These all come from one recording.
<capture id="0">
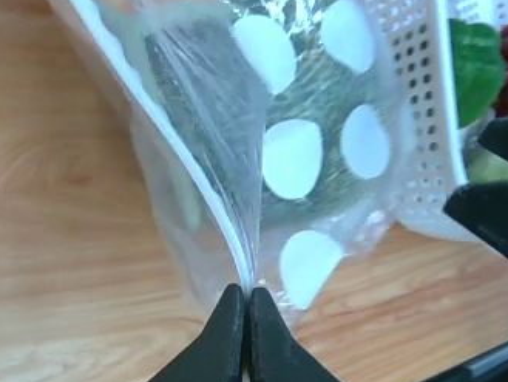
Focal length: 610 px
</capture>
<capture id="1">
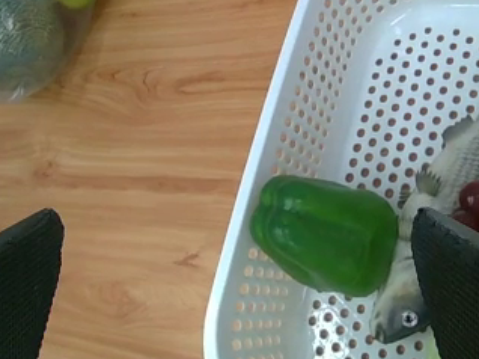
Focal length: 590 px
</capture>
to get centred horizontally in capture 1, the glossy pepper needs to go left.
